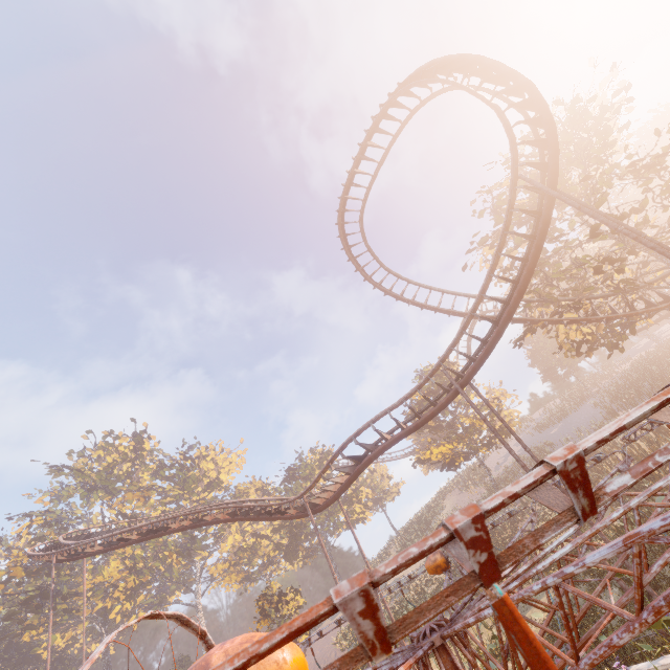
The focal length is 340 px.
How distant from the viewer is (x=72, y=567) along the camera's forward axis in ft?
139

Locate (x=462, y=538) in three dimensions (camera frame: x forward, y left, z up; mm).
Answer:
(769, -292, -467)

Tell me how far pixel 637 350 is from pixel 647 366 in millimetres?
32054

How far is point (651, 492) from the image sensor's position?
3.01 metres

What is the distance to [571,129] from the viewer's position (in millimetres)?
20438

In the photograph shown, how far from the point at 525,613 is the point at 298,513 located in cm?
1250

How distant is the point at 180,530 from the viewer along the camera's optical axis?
22266 millimetres

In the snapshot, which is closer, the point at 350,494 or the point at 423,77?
the point at 423,77

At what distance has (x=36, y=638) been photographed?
47.5m

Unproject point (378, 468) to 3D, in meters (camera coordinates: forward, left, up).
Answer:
(60.69, -7.87, -24.18)

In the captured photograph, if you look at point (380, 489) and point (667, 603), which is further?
point (380, 489)

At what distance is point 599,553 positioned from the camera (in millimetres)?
1879

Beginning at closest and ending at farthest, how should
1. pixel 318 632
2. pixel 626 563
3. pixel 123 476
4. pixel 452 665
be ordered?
1. pixel 452 665
2. pixel 318 632
3. pixel 626 563
4. pixel 123 476

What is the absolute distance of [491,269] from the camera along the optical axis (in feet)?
43.3

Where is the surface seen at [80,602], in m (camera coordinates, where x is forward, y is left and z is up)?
(42.09, 32.03, -33.61)

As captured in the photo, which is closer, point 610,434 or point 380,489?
point 610,434

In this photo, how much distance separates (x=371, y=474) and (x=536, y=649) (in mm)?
64342

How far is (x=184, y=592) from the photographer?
5459 centimetres

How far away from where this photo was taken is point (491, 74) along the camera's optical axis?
13969 millimetres

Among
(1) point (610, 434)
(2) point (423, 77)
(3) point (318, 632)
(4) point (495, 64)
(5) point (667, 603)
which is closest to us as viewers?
(1) point (610, 434)

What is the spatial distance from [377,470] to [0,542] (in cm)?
7163

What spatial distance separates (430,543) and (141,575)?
190ft

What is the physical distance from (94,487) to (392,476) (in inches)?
1936
